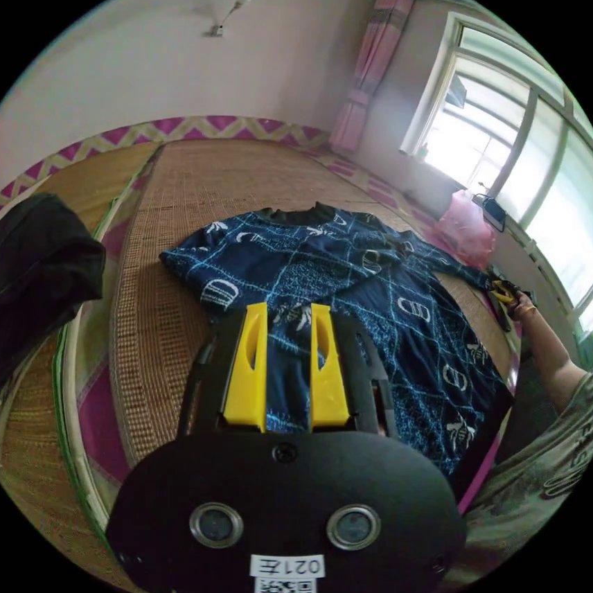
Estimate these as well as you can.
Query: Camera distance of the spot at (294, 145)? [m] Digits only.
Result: 1.51
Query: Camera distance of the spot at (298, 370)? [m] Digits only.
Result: 0.24
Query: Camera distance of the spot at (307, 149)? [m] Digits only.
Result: 1.43
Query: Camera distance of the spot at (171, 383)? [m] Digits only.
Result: 0.20
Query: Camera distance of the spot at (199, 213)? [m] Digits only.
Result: 0.43
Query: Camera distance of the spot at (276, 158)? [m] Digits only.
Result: 0.97
